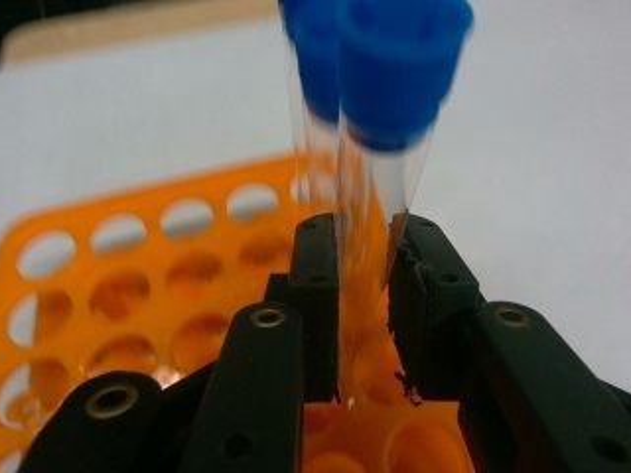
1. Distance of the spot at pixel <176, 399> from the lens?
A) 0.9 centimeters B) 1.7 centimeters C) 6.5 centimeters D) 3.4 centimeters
C)
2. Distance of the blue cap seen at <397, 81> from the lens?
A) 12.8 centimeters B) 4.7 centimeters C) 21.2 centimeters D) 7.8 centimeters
B)
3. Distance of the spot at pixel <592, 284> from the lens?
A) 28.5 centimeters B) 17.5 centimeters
B)
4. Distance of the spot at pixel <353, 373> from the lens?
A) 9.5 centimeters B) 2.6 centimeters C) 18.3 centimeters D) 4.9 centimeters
A)
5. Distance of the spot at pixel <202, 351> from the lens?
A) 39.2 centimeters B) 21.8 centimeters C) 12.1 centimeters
C)
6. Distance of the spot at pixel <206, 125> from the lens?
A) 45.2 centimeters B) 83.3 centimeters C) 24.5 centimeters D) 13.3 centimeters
C)
